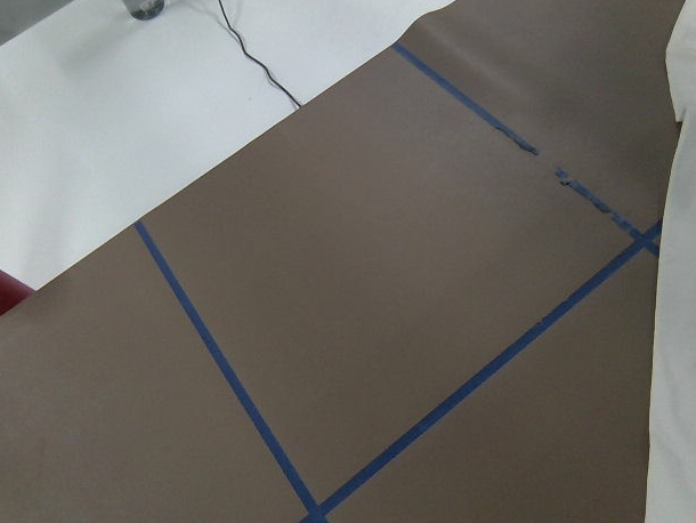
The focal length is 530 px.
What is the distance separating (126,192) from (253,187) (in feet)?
0.96

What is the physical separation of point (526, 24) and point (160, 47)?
0.64 metres

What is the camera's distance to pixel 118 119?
2.956ft

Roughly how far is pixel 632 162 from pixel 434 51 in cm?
28.3

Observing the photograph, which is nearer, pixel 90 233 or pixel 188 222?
pixel 188 222

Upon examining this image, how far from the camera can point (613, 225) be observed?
1.746 ft

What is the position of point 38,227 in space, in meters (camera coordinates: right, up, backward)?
(-0.478, 0.052, -0.823)

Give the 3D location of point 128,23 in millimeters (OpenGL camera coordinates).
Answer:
(-417, 453, -1013)

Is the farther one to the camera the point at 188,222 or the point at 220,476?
the point at 188,222

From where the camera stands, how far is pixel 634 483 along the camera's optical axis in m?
0.43

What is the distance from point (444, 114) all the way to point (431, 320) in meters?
0.26

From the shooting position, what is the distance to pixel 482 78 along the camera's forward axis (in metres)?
0.65

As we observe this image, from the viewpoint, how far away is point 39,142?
2.992 feet

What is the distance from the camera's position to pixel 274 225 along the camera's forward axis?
2.004ft

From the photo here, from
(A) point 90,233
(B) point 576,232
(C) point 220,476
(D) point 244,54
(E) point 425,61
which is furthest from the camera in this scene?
(D) point 244,54

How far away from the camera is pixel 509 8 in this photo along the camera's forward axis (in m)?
0.70

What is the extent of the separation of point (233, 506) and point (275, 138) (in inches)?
16.61

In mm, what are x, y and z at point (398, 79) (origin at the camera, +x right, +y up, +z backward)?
(65, 232, -677)

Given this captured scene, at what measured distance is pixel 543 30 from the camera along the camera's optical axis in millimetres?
669

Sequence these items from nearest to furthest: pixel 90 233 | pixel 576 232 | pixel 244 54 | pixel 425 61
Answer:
pixel 576 232, pixel 425 61, pixel 90 233, pixel 244 54

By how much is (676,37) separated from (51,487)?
2.758 feet

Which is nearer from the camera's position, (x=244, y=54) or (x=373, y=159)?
(x=373, y=159)

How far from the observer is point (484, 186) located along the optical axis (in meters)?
0.58
